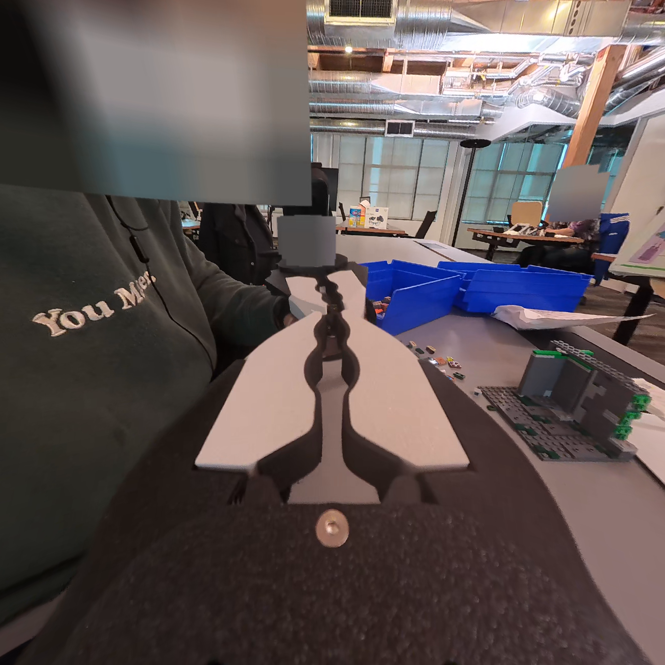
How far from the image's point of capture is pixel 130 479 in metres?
0.061

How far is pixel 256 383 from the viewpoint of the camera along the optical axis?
3.38 inches

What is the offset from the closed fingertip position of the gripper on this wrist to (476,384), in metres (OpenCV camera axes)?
(0.212, 0.085, 0.267)

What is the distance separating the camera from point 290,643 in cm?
3.8

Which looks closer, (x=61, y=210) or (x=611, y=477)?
(x=61, y=210)

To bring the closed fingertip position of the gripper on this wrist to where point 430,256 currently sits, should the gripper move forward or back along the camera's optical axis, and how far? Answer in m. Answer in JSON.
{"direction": "forward", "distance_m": 1.123}

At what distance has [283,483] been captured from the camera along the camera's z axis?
0.072 m

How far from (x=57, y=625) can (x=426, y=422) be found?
0.076 meters

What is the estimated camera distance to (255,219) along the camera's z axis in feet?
5.185

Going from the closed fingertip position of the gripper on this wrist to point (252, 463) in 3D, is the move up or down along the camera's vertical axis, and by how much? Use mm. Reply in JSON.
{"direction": "down", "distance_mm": 38}

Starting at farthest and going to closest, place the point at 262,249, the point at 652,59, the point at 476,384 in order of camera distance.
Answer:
the point at 652,59 → the point at 262,249 → the point at 476,384

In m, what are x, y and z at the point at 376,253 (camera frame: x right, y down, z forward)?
(0.206, -0.371, 1.313)

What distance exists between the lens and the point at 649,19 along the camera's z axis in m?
2.711

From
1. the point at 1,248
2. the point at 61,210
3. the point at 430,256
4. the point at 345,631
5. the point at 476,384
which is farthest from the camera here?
the point at 430,256

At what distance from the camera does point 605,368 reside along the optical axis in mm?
306

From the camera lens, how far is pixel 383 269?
0.766m

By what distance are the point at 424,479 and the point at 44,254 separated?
0.252 meters

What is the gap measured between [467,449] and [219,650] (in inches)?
2.28

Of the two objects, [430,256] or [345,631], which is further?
[430,256]

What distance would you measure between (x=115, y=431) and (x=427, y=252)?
55.15 inches

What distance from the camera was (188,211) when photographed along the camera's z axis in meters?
3.428

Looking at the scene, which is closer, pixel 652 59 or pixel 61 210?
pixel 61 210

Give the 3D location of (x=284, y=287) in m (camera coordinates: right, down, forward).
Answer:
(-0.041, -0.039, 0.241)

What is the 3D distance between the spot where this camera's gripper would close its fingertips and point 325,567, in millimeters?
109

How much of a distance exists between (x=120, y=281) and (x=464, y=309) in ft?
2.195

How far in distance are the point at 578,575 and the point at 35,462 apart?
232 mm

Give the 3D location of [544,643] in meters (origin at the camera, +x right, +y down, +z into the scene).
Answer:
(0.029, 0.042, 0.038)
